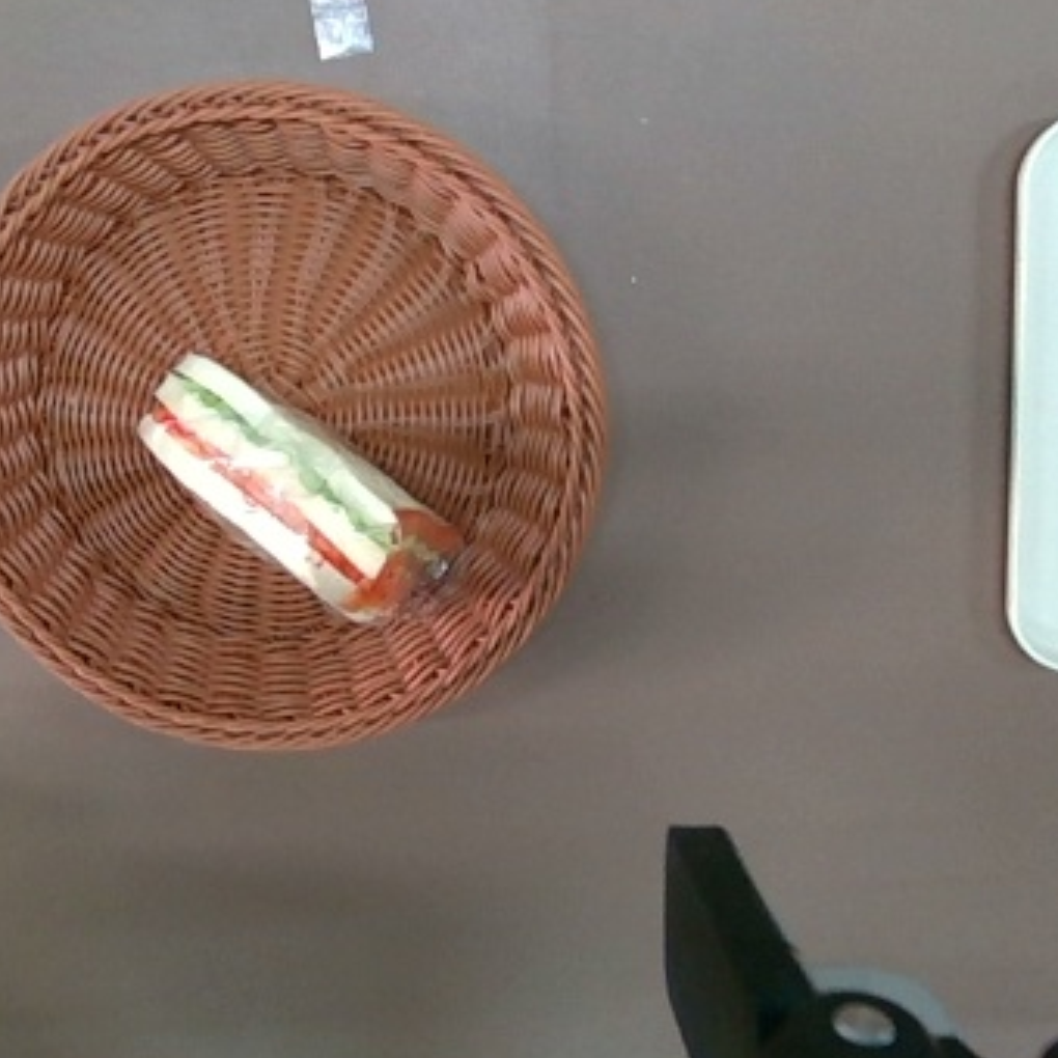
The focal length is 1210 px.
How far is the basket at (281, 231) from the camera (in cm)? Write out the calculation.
Physical size ~ 29.2 cm
Edge pixels: (22, 173), (506, 657)
Size in the image = sqrt((506 - 22)**2 + (657 - 173)**2) = 684 px
Depth = focal length * physical size / size in the image = 1210 * 29.2 / 684 = 51.7 cm
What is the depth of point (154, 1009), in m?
0.629
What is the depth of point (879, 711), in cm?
58.7
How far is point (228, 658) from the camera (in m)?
0.570
